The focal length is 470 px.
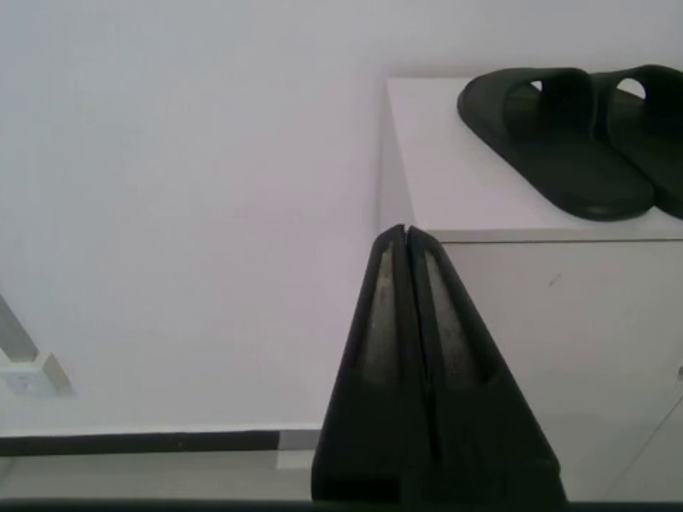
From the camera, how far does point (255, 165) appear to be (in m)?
0.607

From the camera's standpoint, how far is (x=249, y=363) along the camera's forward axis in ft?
2.755

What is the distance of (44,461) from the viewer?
0.993 meters

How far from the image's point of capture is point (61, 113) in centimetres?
56.7

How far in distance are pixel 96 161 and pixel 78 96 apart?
0.269 ft

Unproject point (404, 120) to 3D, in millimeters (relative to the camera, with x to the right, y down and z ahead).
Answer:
(59, -127, 429)

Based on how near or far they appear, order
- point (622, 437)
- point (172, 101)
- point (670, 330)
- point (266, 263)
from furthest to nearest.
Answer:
point (266, 263)
point (172, 101)
point (622, 437)
point (670, 330)

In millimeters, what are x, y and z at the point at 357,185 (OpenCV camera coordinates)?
(22, -95, 622)

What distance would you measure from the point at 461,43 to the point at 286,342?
53.7 cm

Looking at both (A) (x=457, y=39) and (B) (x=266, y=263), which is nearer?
(A) (x=457, y=39)

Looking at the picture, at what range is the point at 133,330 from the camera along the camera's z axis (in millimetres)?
785

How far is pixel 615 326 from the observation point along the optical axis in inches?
13.86

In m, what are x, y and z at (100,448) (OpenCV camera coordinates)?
(-0.506, 0.405, 0.983)

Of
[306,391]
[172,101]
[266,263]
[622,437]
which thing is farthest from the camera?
[306,391]

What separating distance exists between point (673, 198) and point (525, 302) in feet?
0.397

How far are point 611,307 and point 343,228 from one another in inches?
15.37

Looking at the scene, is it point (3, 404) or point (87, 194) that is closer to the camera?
point (87, 194)

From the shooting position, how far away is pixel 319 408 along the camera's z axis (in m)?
0.883

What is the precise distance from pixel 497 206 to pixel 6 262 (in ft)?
2.344

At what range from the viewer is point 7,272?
709mm

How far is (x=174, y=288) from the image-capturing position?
0.728m

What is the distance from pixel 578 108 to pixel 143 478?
3.387ft

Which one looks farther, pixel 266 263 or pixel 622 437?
pixel 266 263
